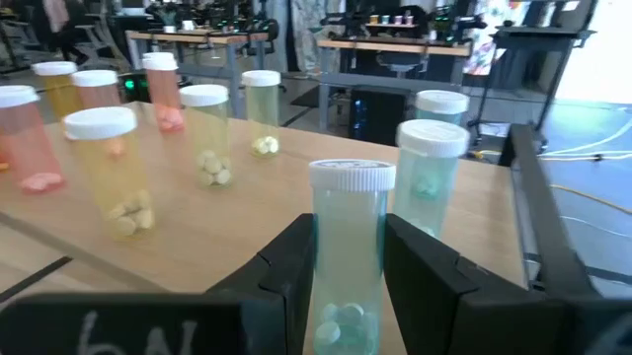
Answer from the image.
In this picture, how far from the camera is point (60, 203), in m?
0.187 metres
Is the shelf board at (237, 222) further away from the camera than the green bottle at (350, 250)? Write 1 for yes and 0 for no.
1
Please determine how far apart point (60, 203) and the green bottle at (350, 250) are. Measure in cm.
18.5 centimetres
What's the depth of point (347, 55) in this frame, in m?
2.970 metres
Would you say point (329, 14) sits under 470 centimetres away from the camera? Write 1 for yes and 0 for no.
1
